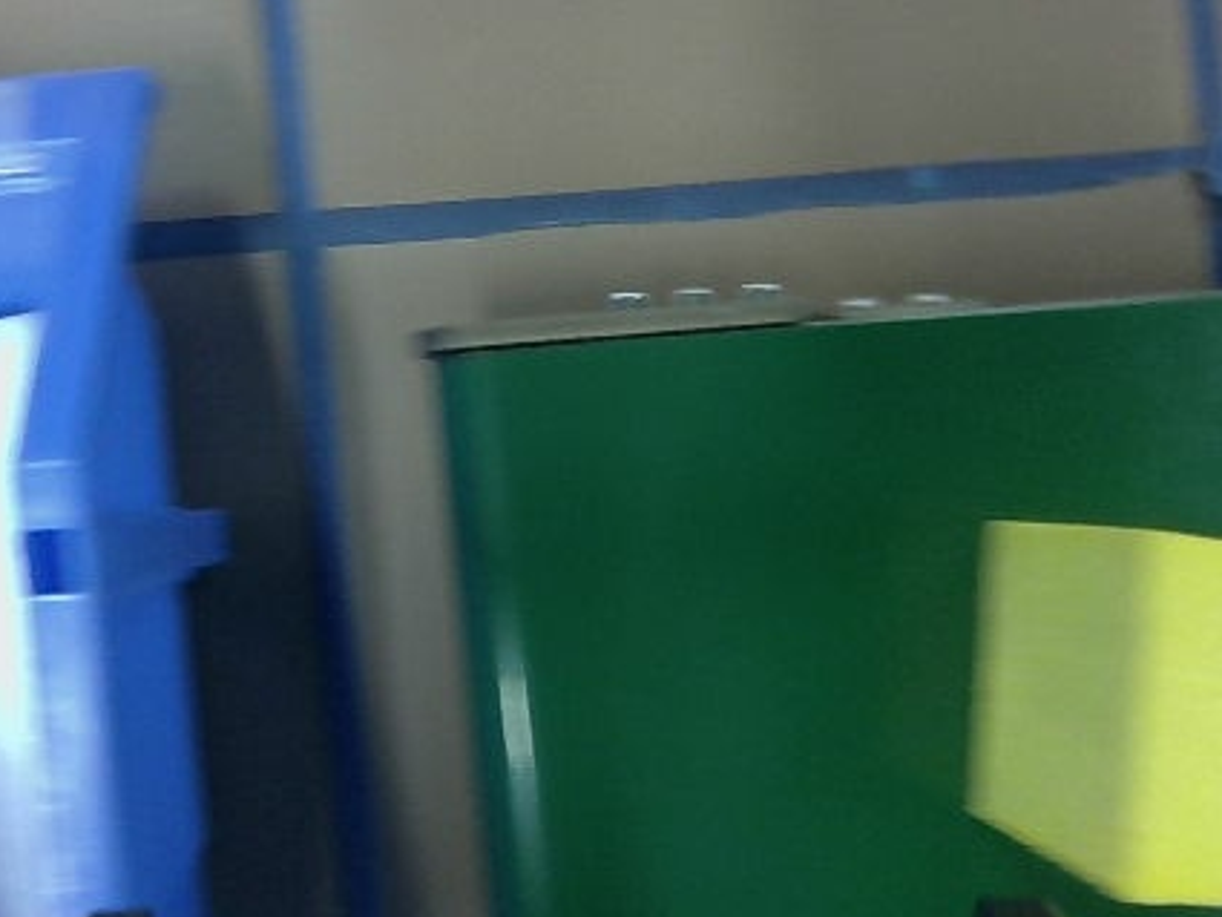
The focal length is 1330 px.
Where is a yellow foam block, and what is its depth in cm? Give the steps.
Location: (1168, 699)
Edges: (1162, 900), (1185, 535)
Apparent span = √((1185 - 1162)² + (900 - 535)²) = 366 px
Real span ≈ 6.9 cm
Depth = focal length · real span / apparent span = 1330 · 6.9 / 366 = 25.1 cm
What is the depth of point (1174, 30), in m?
0.347
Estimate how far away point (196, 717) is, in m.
0.342
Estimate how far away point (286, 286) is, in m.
0.346
